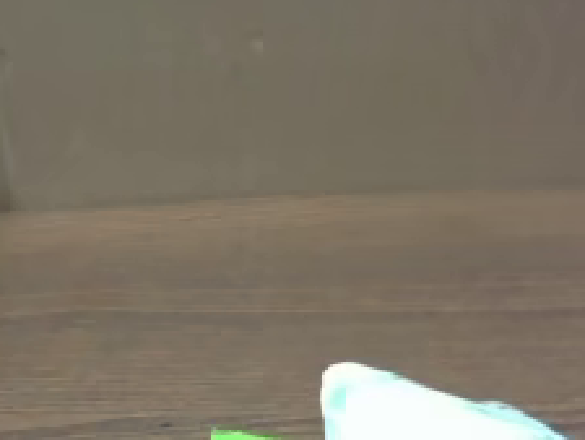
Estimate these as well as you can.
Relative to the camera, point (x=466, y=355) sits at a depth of 45.4 centimetres.
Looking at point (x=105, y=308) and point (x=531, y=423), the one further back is point (x=105, y=308).
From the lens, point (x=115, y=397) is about 41.5 centimetres away.
